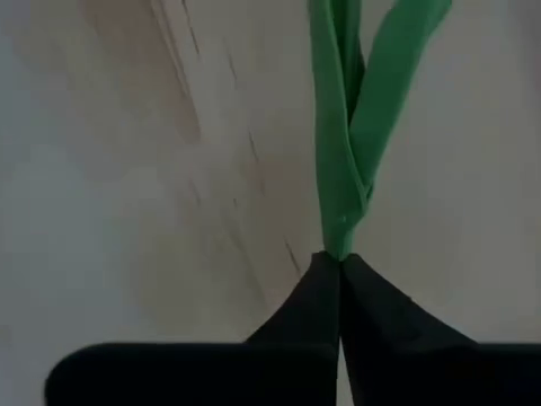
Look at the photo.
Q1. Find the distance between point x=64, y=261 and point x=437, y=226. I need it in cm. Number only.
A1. 12.5

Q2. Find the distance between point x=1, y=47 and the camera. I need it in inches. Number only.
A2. 4.8

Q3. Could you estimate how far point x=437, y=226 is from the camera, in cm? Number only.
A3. 12.0

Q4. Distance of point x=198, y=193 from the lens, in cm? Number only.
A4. 12.2

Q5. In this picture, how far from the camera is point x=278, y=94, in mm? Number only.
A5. 119

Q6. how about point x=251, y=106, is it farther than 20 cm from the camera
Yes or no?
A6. no

